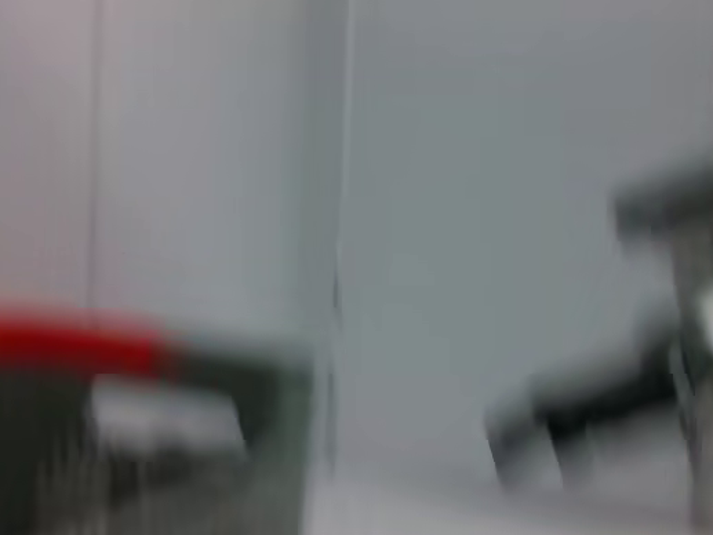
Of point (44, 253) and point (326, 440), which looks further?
point (326, 440)

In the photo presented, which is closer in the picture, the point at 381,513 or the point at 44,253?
the point at 44,253

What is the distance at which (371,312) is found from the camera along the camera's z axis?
3.174 feet

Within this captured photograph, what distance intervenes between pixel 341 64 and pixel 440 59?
0.111 m

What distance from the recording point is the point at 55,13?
571 millimetres

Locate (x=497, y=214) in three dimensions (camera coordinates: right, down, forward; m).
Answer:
(0.153, -0.058, 0.912)

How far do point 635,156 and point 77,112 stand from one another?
546 millimetres

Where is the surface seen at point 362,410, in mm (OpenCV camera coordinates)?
(6, 165, 970)

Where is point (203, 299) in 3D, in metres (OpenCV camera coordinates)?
(-0.132, 0.028, 0.728)

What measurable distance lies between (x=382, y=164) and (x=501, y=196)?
14.4 cm

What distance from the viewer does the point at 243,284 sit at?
0.780 meters

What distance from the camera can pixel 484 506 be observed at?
910 mm

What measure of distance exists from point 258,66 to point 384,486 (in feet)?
1.590

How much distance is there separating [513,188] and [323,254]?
218 mm

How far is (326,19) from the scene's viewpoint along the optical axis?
0.876m

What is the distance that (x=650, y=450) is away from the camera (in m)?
0.847

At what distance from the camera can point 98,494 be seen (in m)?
0.518

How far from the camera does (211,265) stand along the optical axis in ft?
2.417

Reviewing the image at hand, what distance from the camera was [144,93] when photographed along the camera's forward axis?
0.647 metres

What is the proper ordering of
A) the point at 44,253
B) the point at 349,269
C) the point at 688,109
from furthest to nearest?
1. the point at 349,269
2. the point at 688,109
3. the point at 44,253

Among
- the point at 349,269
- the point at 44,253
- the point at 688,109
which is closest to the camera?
the point at 44,253

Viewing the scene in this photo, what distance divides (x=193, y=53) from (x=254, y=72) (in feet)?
0.286

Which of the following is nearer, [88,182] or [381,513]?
[88,182]
